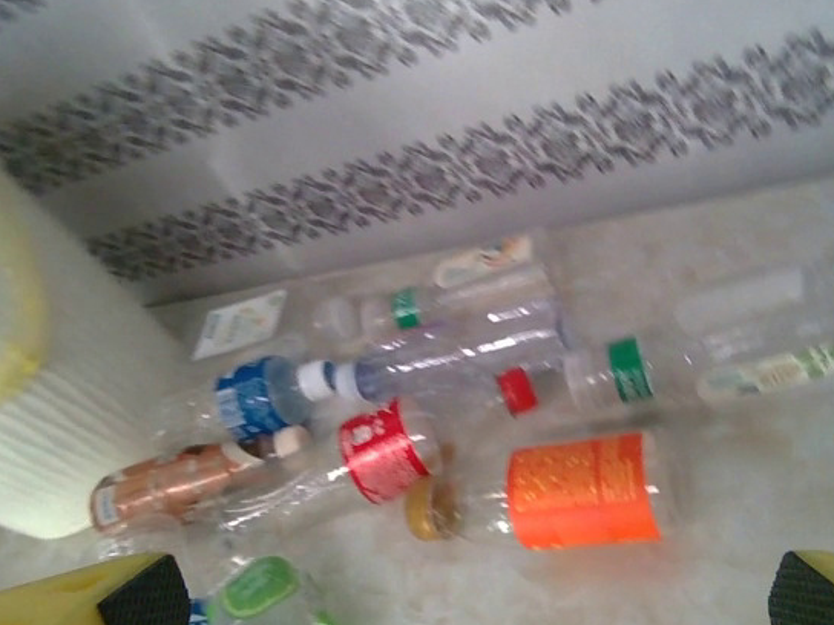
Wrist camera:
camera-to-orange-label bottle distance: 308 mm
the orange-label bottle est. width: 72 mm
